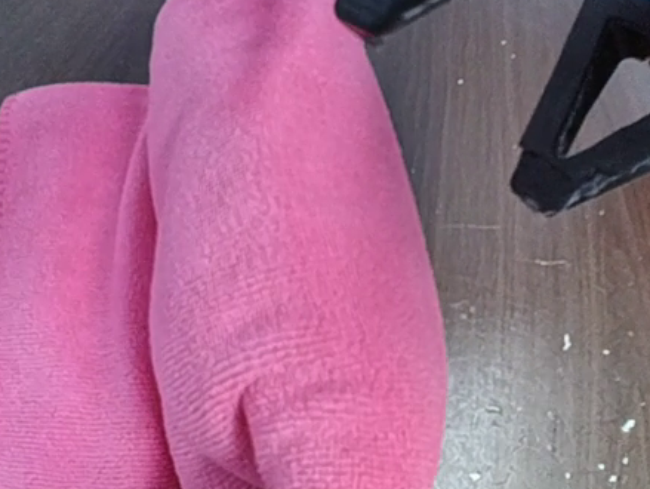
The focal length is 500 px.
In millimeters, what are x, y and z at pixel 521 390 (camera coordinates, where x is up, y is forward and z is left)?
(-47, 148, -64)

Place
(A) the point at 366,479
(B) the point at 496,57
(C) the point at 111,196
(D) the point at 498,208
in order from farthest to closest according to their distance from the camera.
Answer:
(B) the point at 496,57 > (D) the point at 498,208 > (C) the point at 111,196 > (A) the point at 366,479

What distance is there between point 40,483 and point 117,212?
7.4 cm

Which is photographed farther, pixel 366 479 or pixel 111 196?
pixel 111 196

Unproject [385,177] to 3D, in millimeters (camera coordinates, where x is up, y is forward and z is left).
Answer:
(13, 98, -12)

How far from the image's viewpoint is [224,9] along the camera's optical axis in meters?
0.103

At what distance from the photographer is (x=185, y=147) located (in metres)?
0.093

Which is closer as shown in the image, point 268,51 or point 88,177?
point 268,51

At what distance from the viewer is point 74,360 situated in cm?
10.9

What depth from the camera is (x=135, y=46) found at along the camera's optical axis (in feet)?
0.595

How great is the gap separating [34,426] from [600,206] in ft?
0.758

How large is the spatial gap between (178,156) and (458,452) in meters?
0.110

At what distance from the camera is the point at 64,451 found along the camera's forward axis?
98 mm

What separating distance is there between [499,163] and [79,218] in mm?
161

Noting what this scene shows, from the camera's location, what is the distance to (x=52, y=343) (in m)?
0.110

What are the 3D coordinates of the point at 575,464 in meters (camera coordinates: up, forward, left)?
(-0.072, 0.139, -0.082)

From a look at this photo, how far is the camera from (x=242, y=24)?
3.94 inches

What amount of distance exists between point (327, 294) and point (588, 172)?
0.073 metres

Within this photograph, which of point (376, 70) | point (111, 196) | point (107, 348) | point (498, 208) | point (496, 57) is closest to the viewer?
point (107, 348)

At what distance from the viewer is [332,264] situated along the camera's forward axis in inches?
3.19

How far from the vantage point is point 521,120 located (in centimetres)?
22.1

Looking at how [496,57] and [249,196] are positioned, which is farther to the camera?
[496,57]

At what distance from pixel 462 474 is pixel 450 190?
0.337 ft
